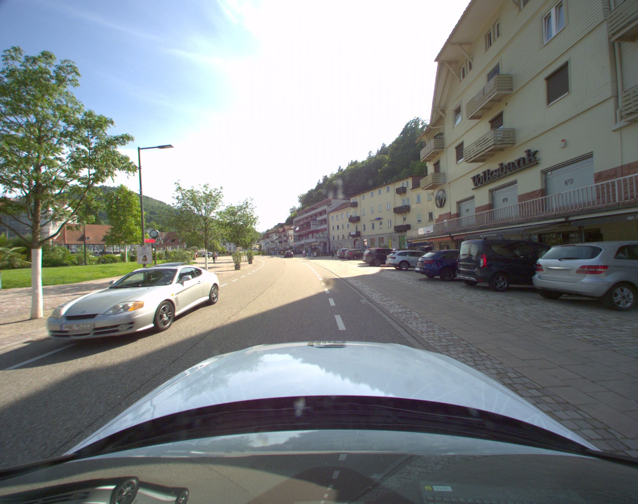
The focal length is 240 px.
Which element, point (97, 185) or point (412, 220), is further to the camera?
point (412, 220)

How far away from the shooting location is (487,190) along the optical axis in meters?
17.5

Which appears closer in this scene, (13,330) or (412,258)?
(13,330)

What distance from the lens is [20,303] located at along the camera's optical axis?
28.0 feet

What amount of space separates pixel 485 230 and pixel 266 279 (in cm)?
1338

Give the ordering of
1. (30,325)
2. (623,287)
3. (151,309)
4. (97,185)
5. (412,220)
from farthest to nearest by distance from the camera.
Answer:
(412,220) → (97,185) → (30,325) → (623,287) → (151,309)

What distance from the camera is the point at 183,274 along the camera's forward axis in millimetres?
6820

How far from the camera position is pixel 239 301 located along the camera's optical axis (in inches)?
302

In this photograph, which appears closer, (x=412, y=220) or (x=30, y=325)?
(x=30, y=325)

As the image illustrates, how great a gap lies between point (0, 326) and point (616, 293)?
1450 centimetres

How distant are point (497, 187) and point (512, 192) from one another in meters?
1.25

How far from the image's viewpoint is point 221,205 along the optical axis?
17.5 metres

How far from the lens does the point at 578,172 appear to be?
38.3 ft

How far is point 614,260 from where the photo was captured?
5.37 metres

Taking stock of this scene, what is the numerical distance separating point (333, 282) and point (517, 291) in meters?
7.17

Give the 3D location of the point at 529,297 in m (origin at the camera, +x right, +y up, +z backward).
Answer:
(5.99, -1.36, -6.95)

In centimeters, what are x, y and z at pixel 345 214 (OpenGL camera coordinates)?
(598, 956, -6404)

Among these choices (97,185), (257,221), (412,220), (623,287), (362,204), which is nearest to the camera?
(623,287)

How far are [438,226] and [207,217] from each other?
18179mm

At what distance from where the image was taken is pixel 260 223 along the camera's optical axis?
30.0m

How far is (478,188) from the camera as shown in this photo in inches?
731

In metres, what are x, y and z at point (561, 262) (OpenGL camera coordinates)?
(6.05, -0.31, -6.07)

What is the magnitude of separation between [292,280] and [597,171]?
49.5 feet
